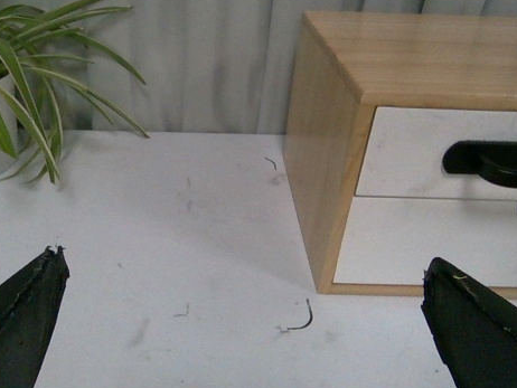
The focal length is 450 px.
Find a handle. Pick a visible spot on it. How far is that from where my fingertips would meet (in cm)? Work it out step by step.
Where the fingertips would meet: pixel (237, 253), depth ~ 10.2 cm
Handle: pixel (515, 164), depth ~ 33.5 cm
Ahead = object depth - fingertip depth = 33.5 - 10.2 = 23.3 cm
Right of the fingertips ~ 23.2 cm
Down from the fingertips ~ -1.7 cm
Straight-line distance = sqrt(ahead**2 + right**2 + down**2) = sqrt(23.3**2 + 23.2**2 + (-1.7)**2) = 32.9 cm
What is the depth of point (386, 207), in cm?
37.4
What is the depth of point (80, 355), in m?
0.370
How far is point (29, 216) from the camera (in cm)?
52.3
